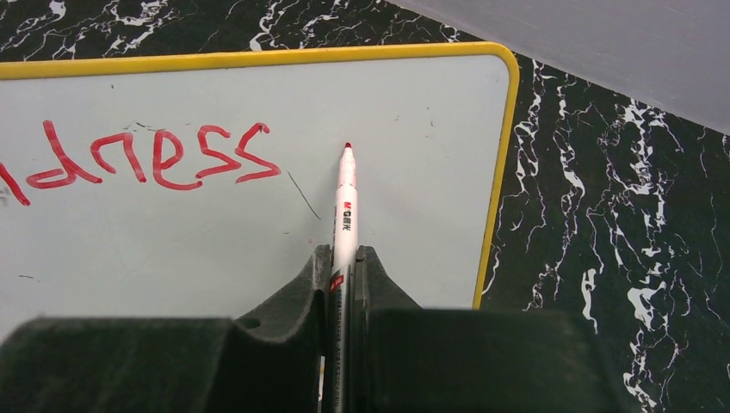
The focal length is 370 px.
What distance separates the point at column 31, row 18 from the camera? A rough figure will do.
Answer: approx. 401 millimeters
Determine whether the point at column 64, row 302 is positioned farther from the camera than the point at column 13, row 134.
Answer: yes
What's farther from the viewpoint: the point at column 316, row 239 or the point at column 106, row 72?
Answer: the point at column 316, row 239
